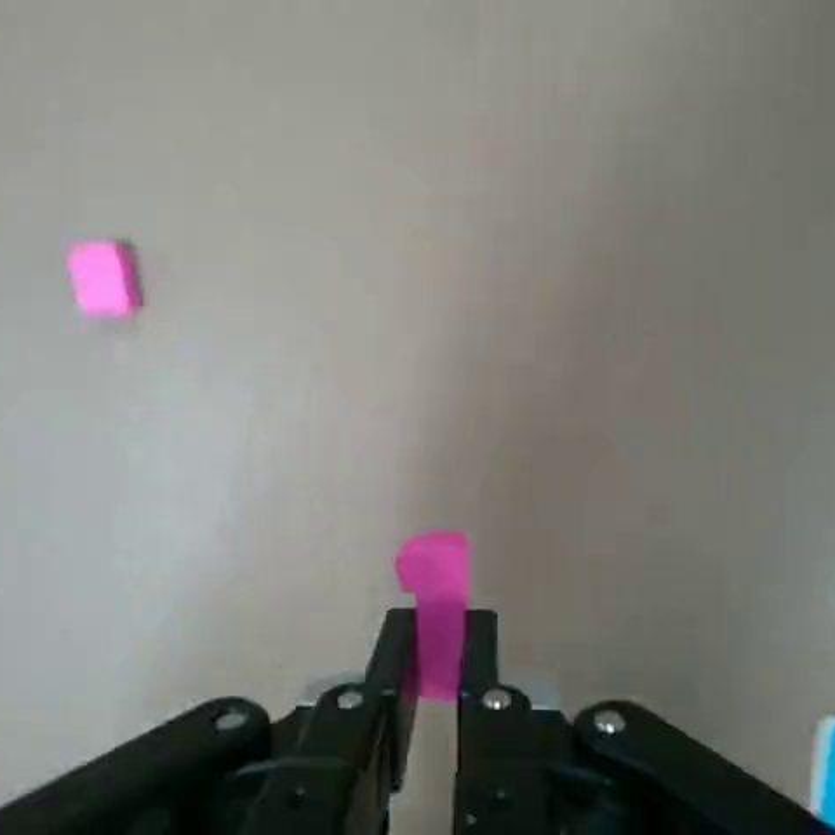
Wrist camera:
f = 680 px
the pink block at (103, 273) physical width (meters): 0.028
the pink block at (103, 273) camera distance (meters): 0.321
